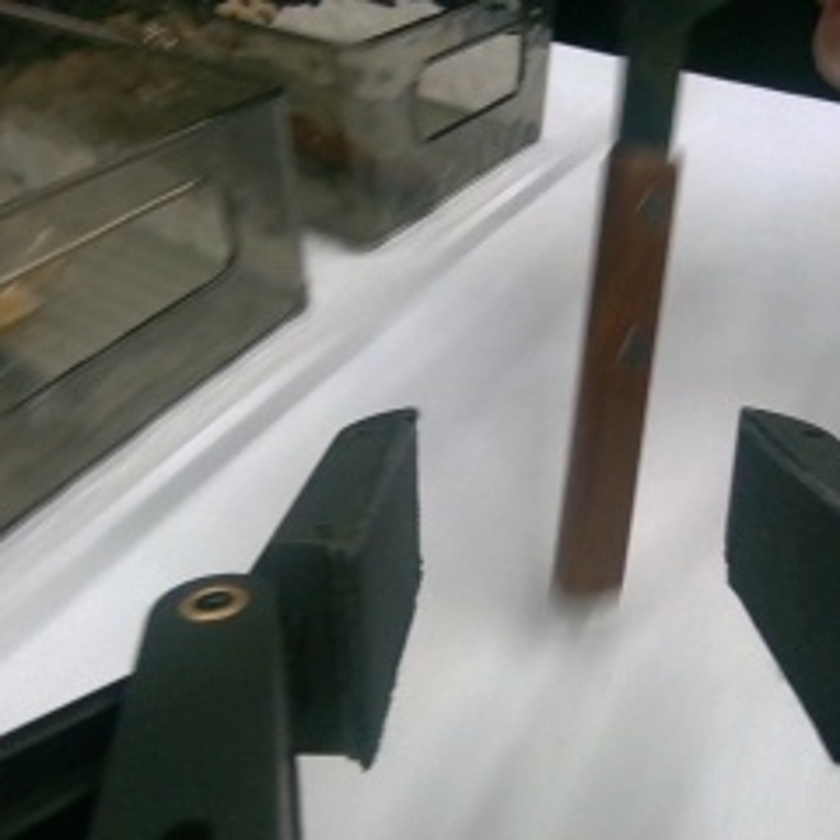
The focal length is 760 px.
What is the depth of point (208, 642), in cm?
6.1
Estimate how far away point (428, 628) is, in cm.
18.2
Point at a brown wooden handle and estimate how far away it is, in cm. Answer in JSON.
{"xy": [638, 169], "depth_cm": 13.7}
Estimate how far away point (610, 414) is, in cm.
15.3
